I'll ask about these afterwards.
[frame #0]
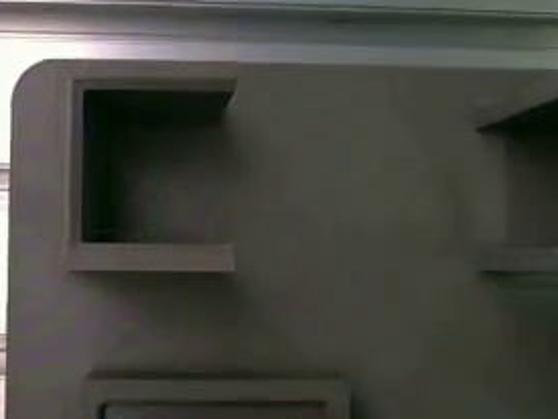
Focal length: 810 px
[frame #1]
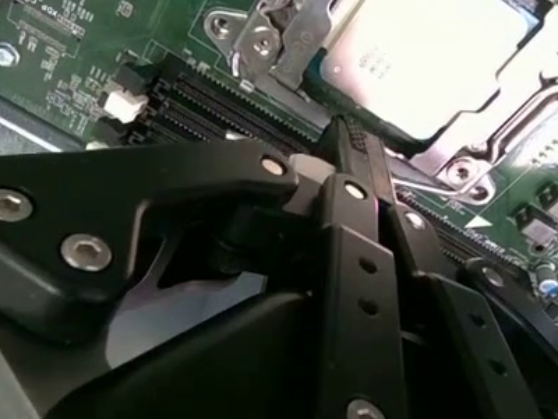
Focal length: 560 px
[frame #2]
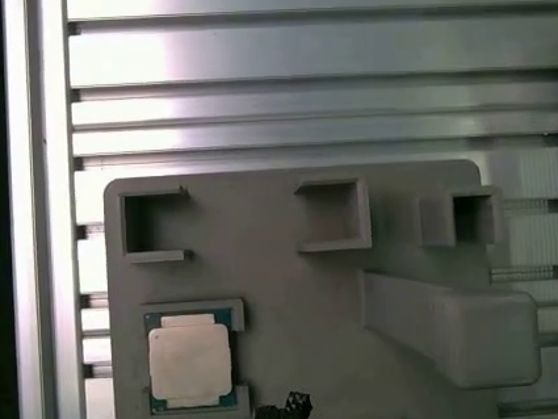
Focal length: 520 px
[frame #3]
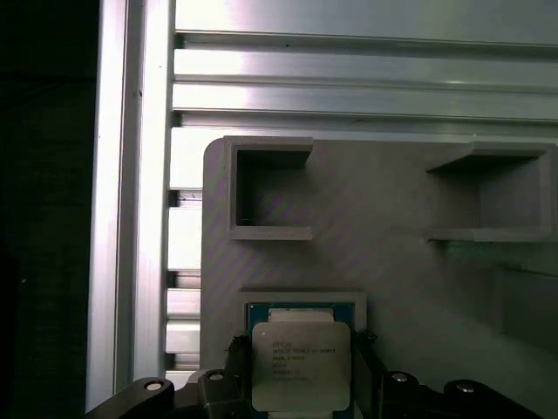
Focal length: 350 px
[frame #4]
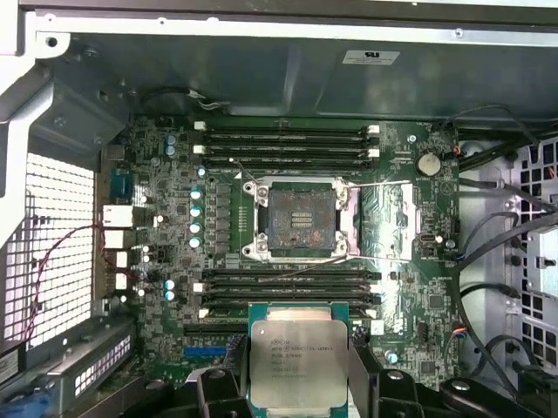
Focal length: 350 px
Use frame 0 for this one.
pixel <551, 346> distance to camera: 19.7 cm
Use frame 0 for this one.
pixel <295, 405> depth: 17.0 cm
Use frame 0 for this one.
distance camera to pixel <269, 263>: 18.7 cm
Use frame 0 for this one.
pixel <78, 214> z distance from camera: 14.3 cm
